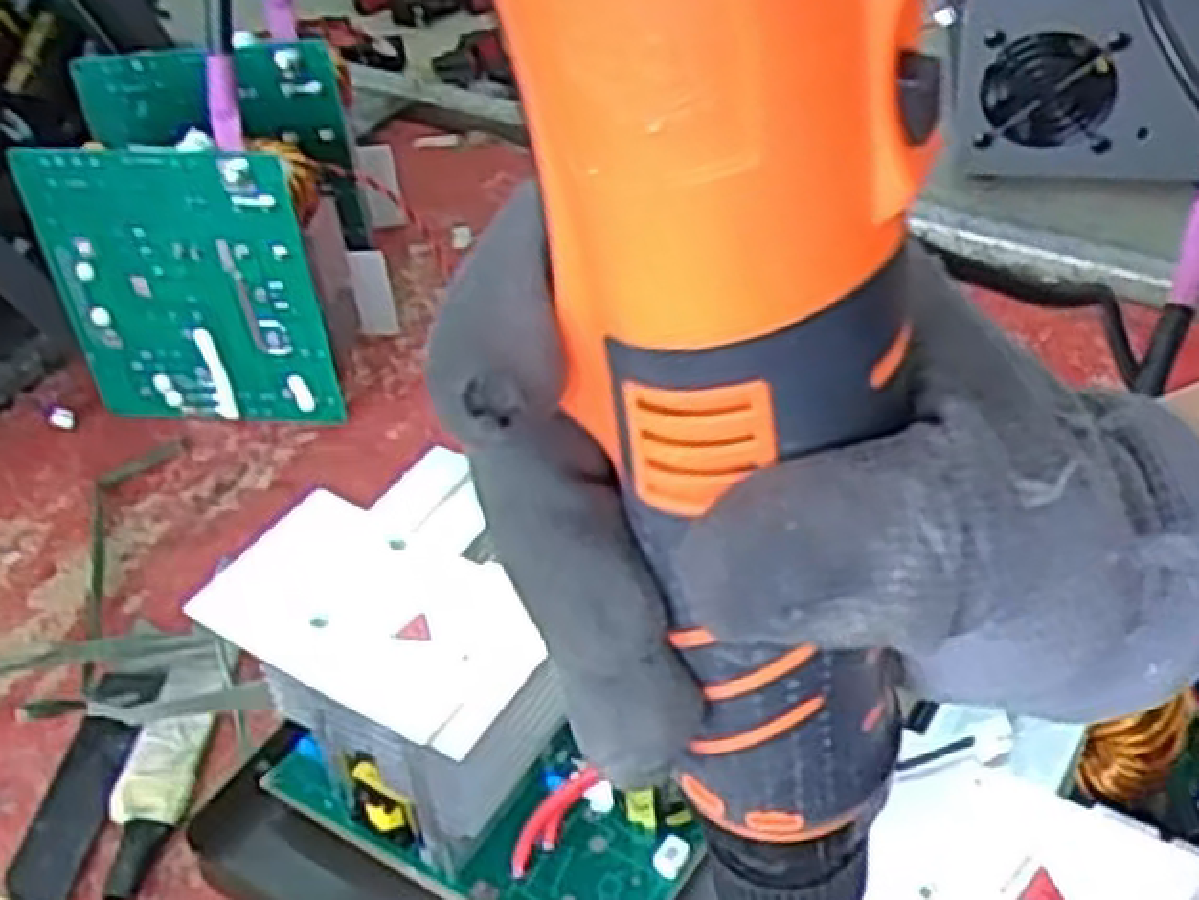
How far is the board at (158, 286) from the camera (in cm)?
63.7
